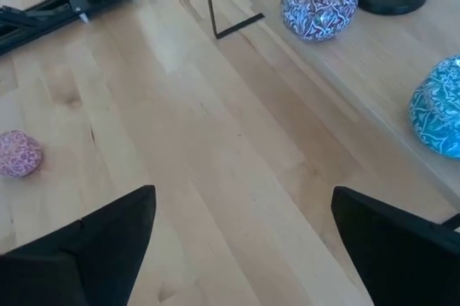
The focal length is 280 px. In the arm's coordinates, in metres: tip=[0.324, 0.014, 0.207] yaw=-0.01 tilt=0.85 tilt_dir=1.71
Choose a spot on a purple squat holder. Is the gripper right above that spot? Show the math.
Purple squat holder: pixel (319, 17)
Spot straight below the gripper: (264, 261)
Offset right in the image ~ 0.057 m
Offset up in the image ~ 0.159 m
Image right, in the arm's axes = (cos(yaw), sin(yaw)) = (cos(-0.01), sin(-0.01)) = (1.000, -0.010)
Image up, in the arm's axes = (-sin(yaw), cos(yaw)) = (0.010, 1.000)
Move = offset right * image right + offset up * image up = 0.057 * (1.000, -0.010) + 0.159 * (0.010, 1.000) = (0.059, 0.158) m
New position = tip + move = (0.324, 0.014) + (0.059, 0.158) = (0.383, 0.172) m
Distance to move = sqrt(0.059**2 + 0.158**2) = 0.169 m
Lined up (within 0.02 m)? 0.169 >= 0.02, so no
